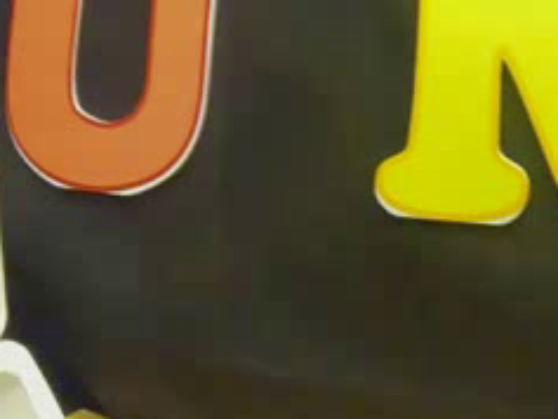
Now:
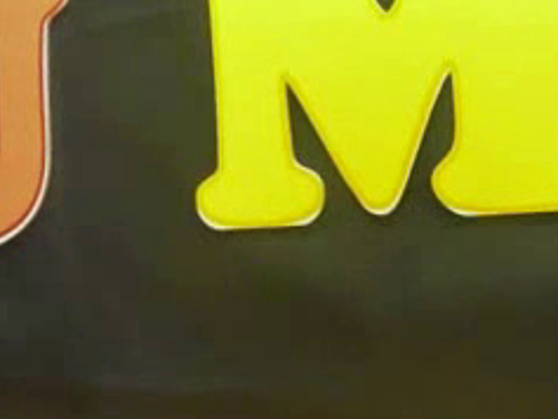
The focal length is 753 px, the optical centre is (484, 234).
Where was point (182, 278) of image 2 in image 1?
[338, 259]
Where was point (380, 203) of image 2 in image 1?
out of view
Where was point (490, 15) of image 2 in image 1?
out of view
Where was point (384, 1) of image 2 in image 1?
out of view
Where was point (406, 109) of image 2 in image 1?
out of view
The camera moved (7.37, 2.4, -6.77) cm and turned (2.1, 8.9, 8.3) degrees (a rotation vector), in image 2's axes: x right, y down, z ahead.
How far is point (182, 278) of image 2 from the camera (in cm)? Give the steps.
In image 1: (338, 259)
Lens distortion: too large to triangulate
Depth by eye ~ 63.6 cm
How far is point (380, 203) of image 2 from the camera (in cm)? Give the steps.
In image 1: out of view, so can't triangulate
Depth by eye ~ 59.3 cm
